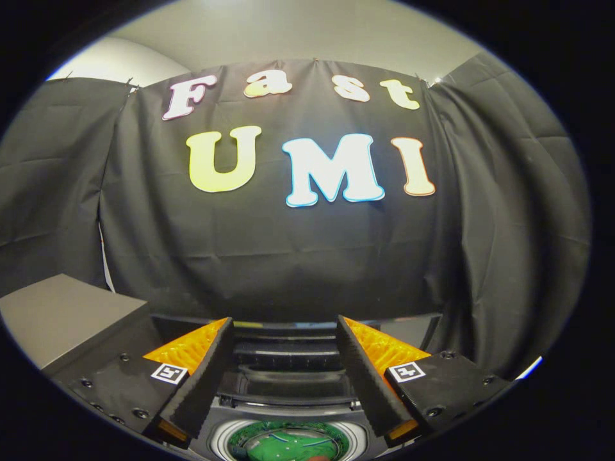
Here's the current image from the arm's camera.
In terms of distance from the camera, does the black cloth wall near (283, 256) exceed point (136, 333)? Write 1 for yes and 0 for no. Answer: 1
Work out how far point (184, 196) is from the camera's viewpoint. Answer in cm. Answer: 74.3 centimeters
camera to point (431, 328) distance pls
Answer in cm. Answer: 18.8 centimeters
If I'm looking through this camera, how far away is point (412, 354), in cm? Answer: 8.2 centimeters
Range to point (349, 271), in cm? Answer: 74.4 centimeters
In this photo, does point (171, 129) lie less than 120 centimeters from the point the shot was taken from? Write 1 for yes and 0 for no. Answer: 1
